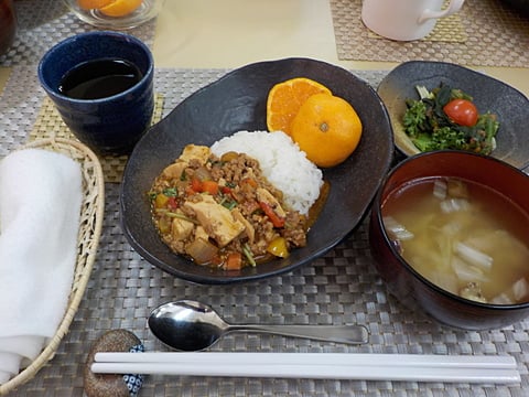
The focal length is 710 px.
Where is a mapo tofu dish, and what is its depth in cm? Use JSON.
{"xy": [223, 211], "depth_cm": 45.4}
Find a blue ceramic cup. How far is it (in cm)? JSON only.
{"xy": [105, 110], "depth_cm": 47.1}
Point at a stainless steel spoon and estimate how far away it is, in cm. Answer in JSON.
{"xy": [212, 326], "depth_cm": 42.2}
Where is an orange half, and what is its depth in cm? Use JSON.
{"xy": [290, 102], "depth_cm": 52.5}
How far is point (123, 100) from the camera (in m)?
0.472
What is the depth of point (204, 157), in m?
0.492
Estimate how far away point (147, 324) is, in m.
0.432
